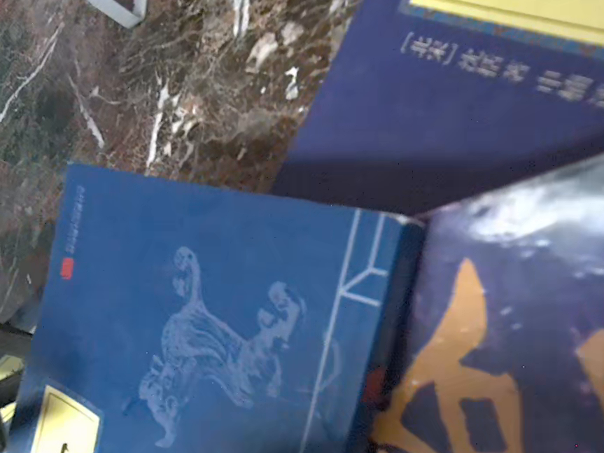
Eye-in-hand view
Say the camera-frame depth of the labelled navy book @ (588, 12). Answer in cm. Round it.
12 cm.

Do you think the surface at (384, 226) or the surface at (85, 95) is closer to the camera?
The surface at (384, 226).

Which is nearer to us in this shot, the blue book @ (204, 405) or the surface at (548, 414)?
The surface at (548, 414).

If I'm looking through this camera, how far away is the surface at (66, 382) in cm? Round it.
15 cm.

